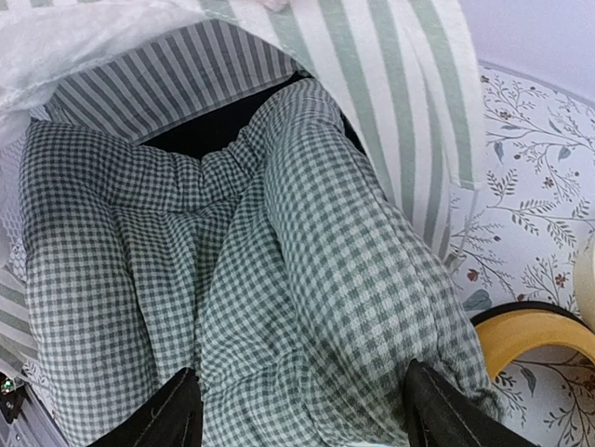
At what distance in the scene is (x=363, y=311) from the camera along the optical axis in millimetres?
118

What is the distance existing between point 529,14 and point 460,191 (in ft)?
0.97

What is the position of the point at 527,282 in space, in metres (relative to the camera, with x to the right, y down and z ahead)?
(0.211, 0.056, 0.237)

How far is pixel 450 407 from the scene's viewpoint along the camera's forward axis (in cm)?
6.4

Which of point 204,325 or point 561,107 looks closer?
point 204,325

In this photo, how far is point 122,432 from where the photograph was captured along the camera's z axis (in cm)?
5.5

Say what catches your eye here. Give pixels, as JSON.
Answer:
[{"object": "checked cushion", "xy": [279, 279]}]

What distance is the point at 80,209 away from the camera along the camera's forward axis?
19.0cm

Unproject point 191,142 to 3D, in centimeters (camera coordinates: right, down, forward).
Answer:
(-14.8, -10.9, 41.3)

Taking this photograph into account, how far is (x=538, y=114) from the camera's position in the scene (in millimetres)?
319

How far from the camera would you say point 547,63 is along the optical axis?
1.090 ft

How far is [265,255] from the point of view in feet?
0.64

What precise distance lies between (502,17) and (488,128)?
0.617 ft

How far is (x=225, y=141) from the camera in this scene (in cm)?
39.8

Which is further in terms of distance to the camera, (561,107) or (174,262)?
(561,107)

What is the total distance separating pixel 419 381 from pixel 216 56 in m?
0.42

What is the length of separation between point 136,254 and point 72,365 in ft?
0.29

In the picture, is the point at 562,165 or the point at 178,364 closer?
the point at 178,364
